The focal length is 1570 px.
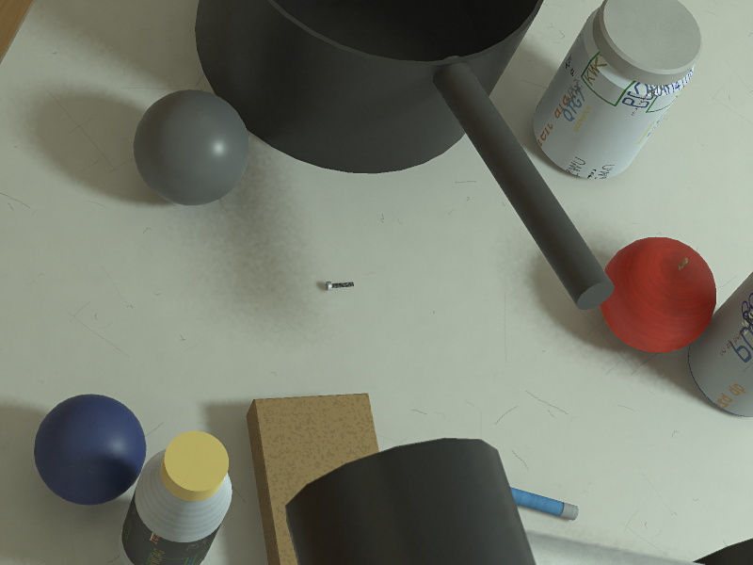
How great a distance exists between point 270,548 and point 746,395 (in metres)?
0.302

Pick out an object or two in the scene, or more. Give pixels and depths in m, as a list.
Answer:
- ball [89,449]: 0.779 m
- jar [616,85]: 0.930 m

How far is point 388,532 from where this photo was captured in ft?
1.501

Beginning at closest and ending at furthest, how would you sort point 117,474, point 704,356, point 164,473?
point 164,473
point 117,474
point 704,356

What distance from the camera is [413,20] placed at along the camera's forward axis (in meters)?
1.038

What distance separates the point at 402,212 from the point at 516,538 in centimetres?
50.8

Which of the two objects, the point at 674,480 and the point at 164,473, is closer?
the point at 164,473

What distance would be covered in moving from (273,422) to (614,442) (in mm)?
210

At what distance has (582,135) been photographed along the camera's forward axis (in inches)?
38.39

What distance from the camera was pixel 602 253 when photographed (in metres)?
0.988

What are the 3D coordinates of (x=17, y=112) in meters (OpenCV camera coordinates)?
(-0.212, -0.100, 0.929)

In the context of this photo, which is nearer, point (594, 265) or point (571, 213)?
point (594, 265)

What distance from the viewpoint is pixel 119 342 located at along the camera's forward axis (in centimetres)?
87.2

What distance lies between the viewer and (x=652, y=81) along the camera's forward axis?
0.925m

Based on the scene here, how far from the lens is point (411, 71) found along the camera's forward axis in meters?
0.879

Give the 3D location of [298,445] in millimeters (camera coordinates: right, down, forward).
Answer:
(-42, 88, 844)

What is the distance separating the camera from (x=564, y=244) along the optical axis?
810 millimetres

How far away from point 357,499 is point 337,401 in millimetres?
400
